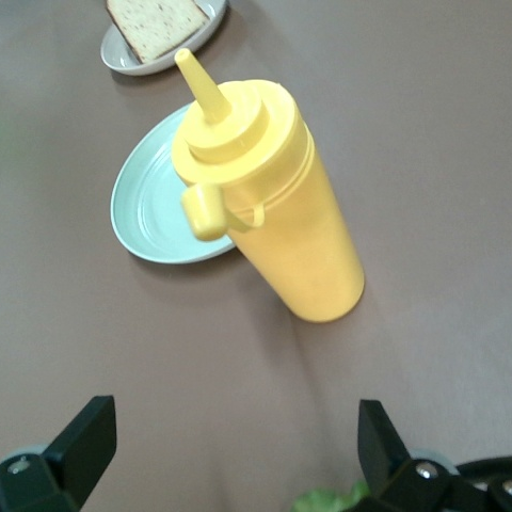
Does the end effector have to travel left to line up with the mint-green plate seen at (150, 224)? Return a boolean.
true
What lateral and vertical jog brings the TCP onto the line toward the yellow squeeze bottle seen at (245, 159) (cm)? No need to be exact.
0 right / 10 up
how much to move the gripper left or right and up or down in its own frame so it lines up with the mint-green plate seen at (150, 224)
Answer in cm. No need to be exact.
10 left / 6 up
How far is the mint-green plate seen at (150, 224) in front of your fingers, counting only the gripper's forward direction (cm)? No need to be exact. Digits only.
25
